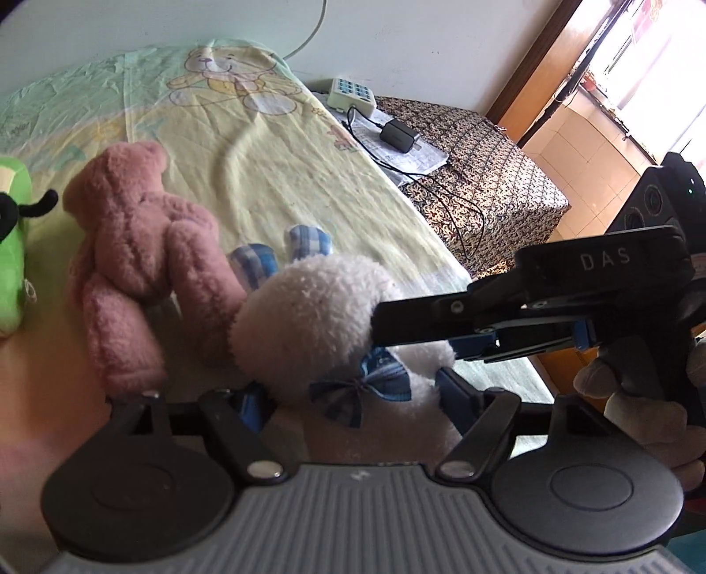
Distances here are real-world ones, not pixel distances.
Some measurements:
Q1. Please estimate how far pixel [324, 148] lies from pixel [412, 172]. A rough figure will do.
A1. About 12 inches, straight-line.

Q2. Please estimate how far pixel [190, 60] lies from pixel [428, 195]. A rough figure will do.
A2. About 18 inches, straight-line.

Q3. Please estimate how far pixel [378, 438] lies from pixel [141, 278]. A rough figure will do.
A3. About 5 inches, straight-line.

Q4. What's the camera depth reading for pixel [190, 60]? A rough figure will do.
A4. About 14 inches from the camera.

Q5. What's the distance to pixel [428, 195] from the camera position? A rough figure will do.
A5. It's 22 inches away.

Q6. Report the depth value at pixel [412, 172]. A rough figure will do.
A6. Roughly 22 inches.

